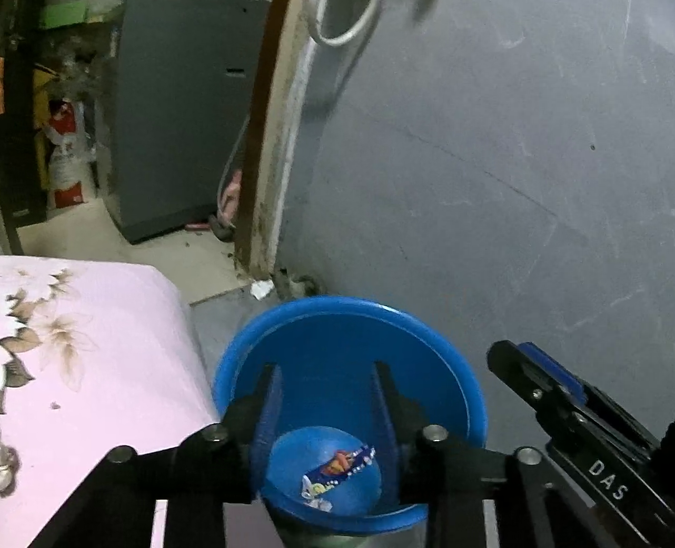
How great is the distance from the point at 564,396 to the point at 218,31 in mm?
1126

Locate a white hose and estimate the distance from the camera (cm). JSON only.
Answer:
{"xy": [335, 41], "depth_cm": 55.4}

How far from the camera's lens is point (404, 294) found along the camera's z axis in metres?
0.755

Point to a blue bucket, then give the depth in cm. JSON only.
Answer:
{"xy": [347, 306], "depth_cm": 38.7}

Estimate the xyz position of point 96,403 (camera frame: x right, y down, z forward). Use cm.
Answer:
(-15.2, 8.1, 15.0)

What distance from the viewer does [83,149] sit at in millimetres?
1020

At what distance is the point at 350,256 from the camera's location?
85.3 centimetres

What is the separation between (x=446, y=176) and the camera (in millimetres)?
596

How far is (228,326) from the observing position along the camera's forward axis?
2.704ft

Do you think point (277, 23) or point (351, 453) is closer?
point (351, 453)

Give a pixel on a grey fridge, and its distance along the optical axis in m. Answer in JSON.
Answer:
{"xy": [182, 119], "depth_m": 0.856}

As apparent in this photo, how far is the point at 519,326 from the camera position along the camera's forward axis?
553mm

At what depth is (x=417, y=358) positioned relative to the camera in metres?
0.374

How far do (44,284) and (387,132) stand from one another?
672 mm

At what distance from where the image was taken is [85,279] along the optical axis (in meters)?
0.222

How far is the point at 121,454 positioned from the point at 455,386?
0.333 meters

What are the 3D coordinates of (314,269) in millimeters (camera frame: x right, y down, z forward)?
(-71, -15, 984)

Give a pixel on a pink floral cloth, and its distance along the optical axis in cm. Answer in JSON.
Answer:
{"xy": [57, 356], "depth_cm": 15.6}

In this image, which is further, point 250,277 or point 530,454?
point 250,277

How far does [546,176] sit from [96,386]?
0.636m

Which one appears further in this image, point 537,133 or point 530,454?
point 537,133
